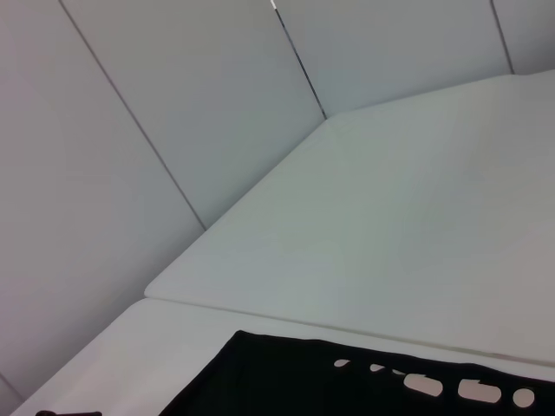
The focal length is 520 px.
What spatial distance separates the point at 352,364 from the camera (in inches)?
18.50

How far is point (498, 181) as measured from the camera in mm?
612

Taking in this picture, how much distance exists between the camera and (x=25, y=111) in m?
0.756

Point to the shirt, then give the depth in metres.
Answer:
(286, 377), 0.495 metres

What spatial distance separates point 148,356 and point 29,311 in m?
0.240

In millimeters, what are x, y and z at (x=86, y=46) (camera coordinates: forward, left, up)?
(804, 297, 248)

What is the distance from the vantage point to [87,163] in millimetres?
817

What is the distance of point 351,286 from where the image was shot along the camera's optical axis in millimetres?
576

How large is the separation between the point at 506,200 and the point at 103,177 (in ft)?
1.930

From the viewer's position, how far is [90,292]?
0.833 meters

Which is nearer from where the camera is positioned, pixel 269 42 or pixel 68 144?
pixel 68 144

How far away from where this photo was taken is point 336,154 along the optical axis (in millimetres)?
939

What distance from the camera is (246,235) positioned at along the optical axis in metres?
0.830

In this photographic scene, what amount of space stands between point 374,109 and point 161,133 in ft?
1.365

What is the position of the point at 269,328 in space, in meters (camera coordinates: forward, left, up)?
(0.584, 0.015, -0.132)

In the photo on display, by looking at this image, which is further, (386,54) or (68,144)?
(386,54)

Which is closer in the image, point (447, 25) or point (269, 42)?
point (447, 25)

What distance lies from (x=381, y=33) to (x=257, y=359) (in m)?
0.650
